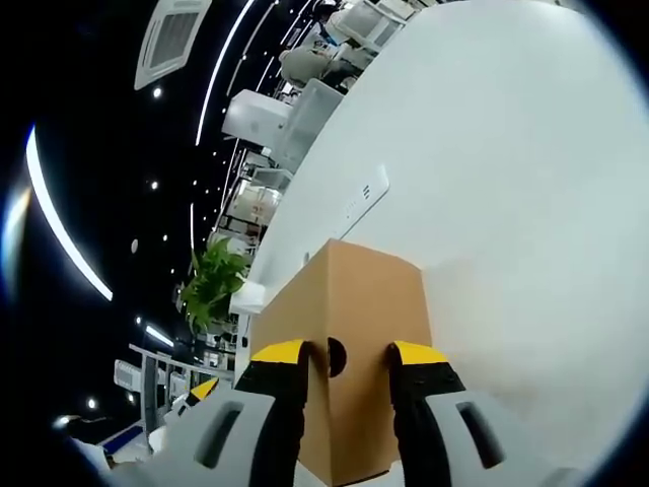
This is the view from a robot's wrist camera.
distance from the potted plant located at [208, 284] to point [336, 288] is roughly 700 millimeters
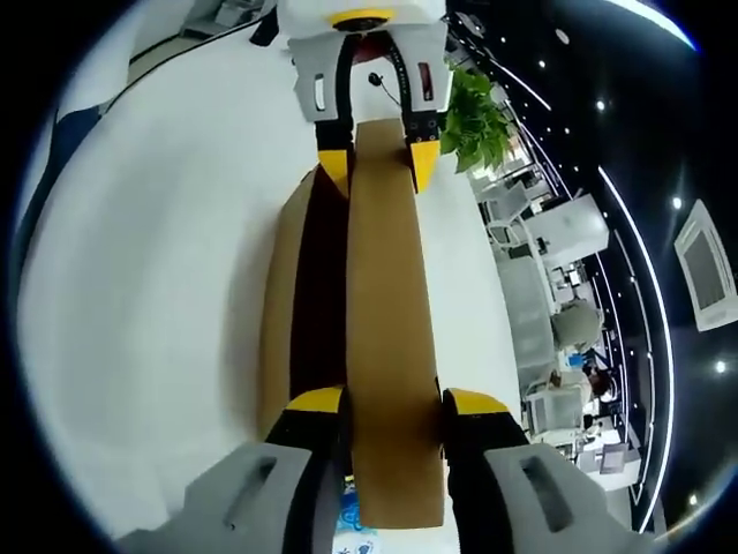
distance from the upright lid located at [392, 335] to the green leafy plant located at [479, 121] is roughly 604 millimeters
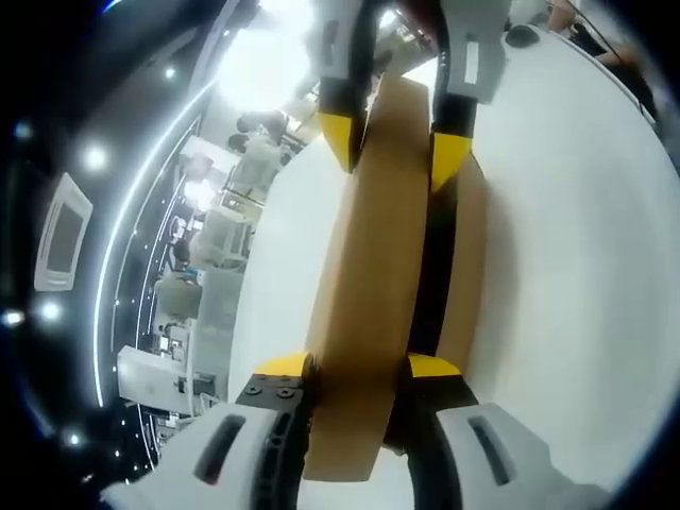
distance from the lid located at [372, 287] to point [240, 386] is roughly 733 millimeters
